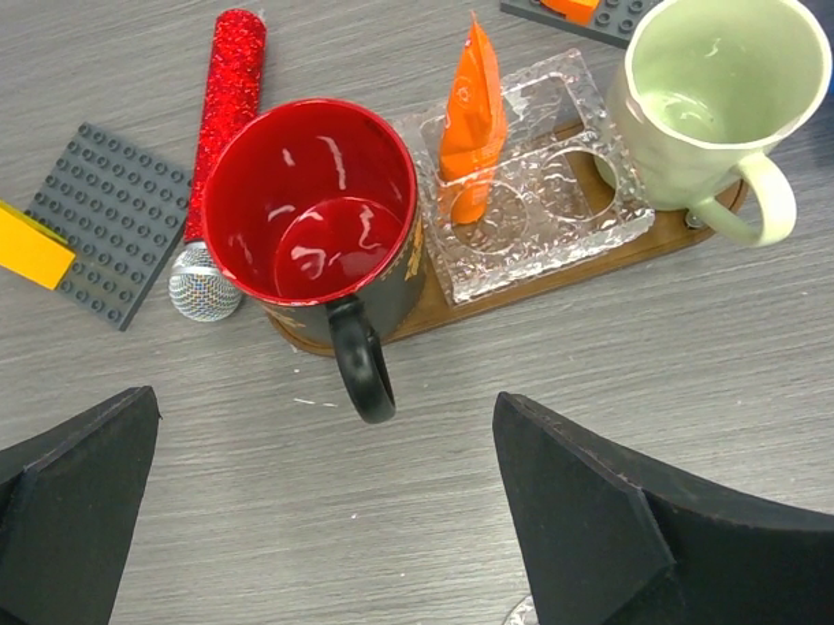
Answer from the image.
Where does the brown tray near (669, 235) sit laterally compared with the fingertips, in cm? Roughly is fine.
Around 20 centimeters to the right.

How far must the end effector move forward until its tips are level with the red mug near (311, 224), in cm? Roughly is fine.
Still 21 centimeters.

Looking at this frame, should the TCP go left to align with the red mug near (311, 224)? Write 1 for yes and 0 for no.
1

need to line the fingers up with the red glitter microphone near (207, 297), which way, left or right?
My answer: left.

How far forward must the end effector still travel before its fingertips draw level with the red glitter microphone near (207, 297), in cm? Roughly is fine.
About 18 centimeters, forward only.

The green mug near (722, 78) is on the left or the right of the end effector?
That's right.

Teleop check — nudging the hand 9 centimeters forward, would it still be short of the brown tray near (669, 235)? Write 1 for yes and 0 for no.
1

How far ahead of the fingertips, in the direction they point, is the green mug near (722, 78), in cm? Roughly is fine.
Approx. 23 centimeters.

